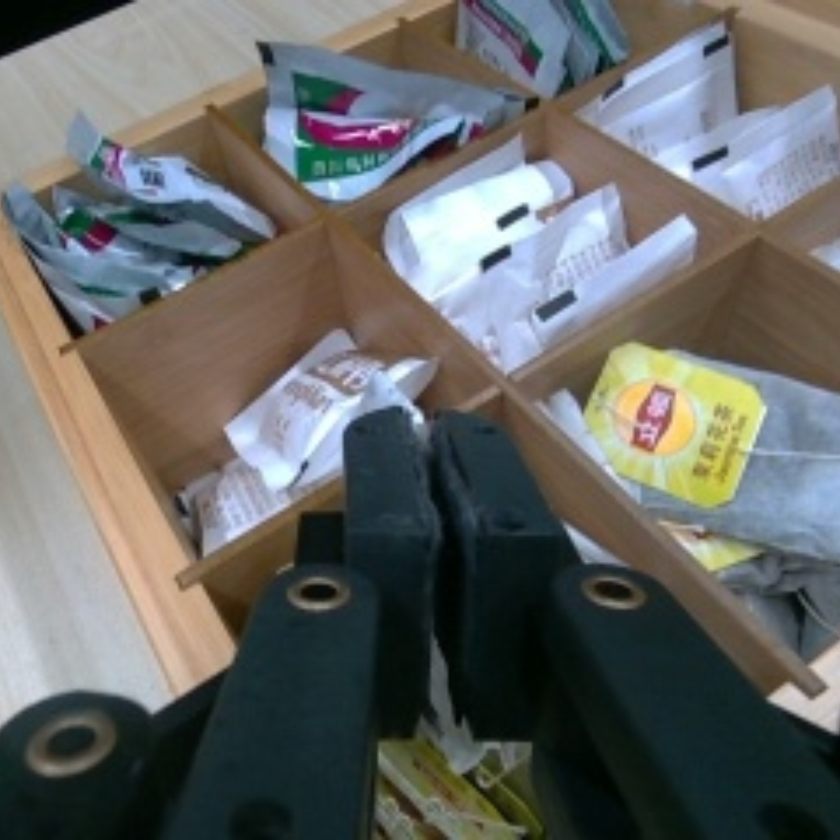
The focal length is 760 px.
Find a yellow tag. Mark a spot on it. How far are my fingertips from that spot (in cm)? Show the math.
Where the fingertips would meet: pixel (412, 463), depth ≈ 11.2 cm
Yellow tag: pixel (677, 414), depth ≈ 15.2 cm
Forward = object depth − fingertip depth = 15.2 − 11.2 = 4.0 cm
Right of the fingertips ≈ 5.6 cm
Down from the fingertips ≈ -0.7 cm
Distance = √(forward² + right² + down²) = √(4.0² + 5.6² + (-0.7)²) = 6.9 cm
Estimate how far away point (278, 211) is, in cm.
21.0
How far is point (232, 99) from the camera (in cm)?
23.0
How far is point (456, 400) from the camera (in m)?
0.165
